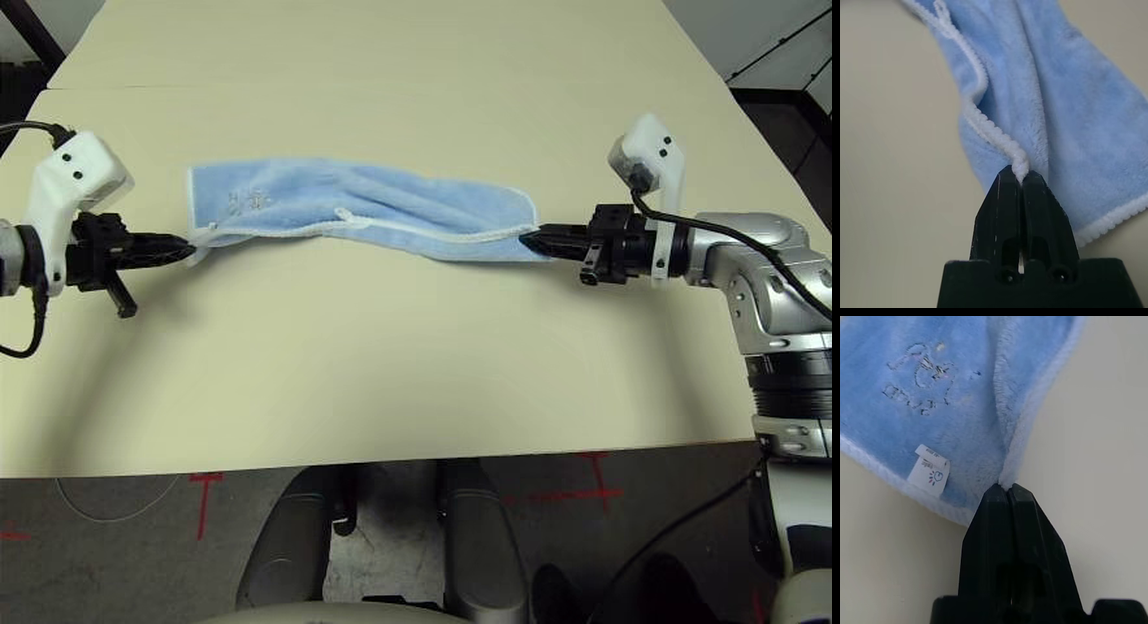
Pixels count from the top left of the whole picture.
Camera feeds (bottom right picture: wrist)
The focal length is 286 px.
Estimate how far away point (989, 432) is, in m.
0.15
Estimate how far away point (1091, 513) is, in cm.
16.7
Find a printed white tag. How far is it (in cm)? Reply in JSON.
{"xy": [930, 471], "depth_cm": 15.1}
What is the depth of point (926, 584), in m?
0.17
